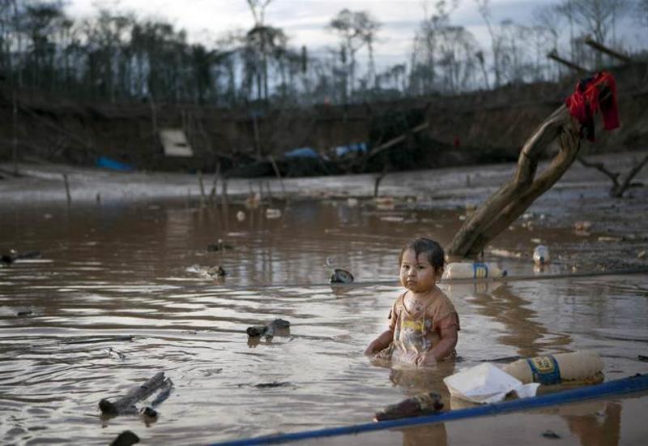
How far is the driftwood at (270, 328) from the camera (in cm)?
577.3
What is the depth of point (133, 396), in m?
4.12
